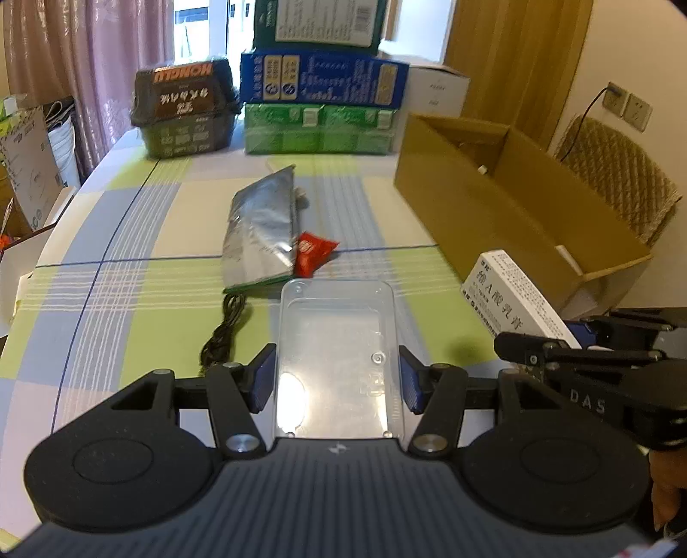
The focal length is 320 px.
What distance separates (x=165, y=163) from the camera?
1.602 feet

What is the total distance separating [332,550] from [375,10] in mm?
566

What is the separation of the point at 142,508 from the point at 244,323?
0.267 m

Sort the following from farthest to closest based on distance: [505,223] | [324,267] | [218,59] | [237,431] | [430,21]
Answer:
[430,21]
[218,59]
[324,267]
[505,223]
[237,431]

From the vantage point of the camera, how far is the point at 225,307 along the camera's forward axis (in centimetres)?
29.8

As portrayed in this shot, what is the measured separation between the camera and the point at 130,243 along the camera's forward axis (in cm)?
35.0

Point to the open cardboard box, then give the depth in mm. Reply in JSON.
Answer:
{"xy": [515, 215], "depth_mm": 260}

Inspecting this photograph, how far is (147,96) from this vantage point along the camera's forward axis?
39.5cm

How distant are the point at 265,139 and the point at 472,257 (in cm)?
38.6

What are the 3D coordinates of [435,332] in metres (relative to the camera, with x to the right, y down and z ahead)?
(0.099, 0.059, 0.315)

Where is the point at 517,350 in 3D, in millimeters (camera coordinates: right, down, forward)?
(106, 45, 165)

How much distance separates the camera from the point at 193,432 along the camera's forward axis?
0.210 m

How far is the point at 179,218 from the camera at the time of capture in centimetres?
39.2

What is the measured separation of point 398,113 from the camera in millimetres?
518

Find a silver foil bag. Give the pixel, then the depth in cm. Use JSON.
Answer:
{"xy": [262, 241], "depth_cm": 31.9}

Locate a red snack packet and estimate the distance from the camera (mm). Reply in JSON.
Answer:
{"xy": [314, 253], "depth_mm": 351}

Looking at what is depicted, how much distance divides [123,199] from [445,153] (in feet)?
1.528

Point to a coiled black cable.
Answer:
(223, 335)

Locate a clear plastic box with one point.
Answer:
[337, 352]

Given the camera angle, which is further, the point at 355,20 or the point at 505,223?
the point at 355,20

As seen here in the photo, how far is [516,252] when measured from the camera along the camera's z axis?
26.8 centimetres

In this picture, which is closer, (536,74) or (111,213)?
(111,213)

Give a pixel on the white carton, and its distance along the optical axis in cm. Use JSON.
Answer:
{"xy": [515, 301], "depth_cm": 17.7}
